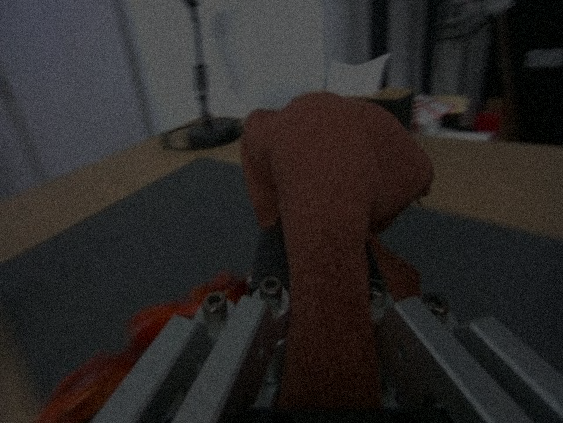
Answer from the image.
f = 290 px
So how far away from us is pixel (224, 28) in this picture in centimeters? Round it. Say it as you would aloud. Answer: Eighty-six centimetres.
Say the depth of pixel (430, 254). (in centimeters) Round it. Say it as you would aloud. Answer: Thirty-two centimetres.
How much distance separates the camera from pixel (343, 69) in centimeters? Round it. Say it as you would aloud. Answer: Sixty-four centimetres.
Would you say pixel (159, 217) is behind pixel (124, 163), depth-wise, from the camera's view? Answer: No.
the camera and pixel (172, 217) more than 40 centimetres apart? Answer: Yes.
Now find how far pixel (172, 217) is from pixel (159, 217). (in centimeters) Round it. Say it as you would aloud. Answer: Three centimetres.
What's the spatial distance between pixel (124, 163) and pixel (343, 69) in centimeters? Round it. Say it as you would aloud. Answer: Fifty-nine centimetres.
